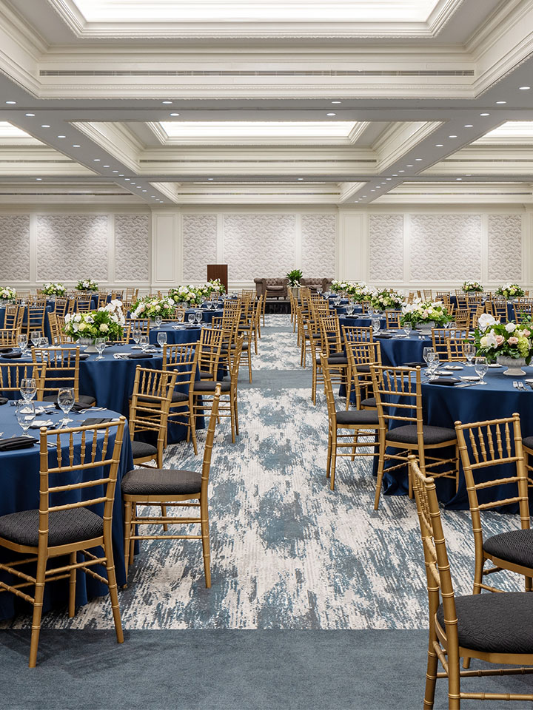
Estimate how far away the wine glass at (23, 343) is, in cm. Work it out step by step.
Endpoints: (20, 333), (25, 353)
Real size ≈ 19.8 cm
Size in pixels = √((25 − 20)² + (353 − 333)²) = 21 px
Focal length ≈ 720 px
Distance from the camera = focal length × real size ÷ size in pixels = 720 × 19.8 ÷ 21 = 678.9 cm
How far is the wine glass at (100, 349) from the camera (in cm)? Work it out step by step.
Endpoints: (100, 337), (100, 359)
Real size ≈ 20.0 cm
Size in pixels = 359 − 337 = 22 px
Distance from the camera = focal length × real size ÷ size in pixels = 720 × 20.0 ÷ 22 = 654.5 cm
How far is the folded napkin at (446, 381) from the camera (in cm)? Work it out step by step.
Endpoints: (428, 381), (461, 381)
Real size ≈ 22.8 cm
Size in pixels = 461 − 428 = 33 px
Distance from the camera = focal length × real size ÷ size in pixels = 720 × 22.8 ÷ 33 = 497.5 cm
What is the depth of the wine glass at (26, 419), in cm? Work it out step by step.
Endpoints: (30, 401), (23, 434)
Real size ≈ 18.1 cm
Size in pixels = √((30 − 23)² + (434 − 401)²) = 34 px
Distance from the camera = focal length × real size ÷ size in pixels = 720 × 18.1 ÷ 34 = 383.3 cm
